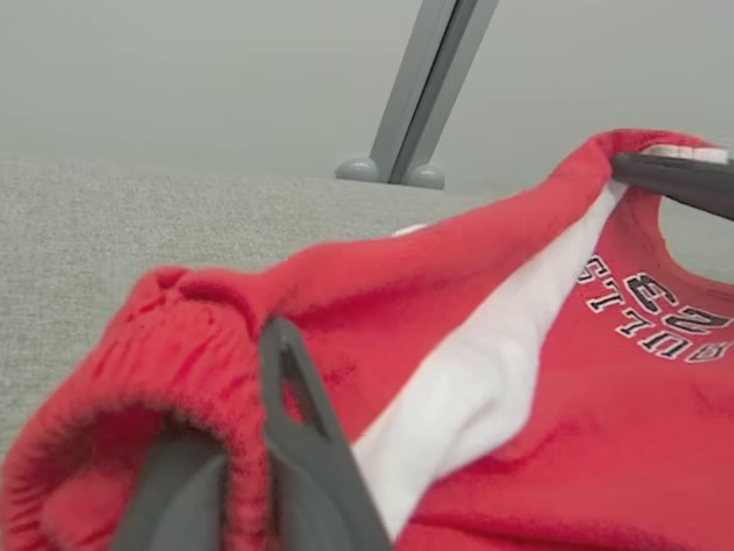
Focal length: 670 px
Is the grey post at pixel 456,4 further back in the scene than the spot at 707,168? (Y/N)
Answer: Y
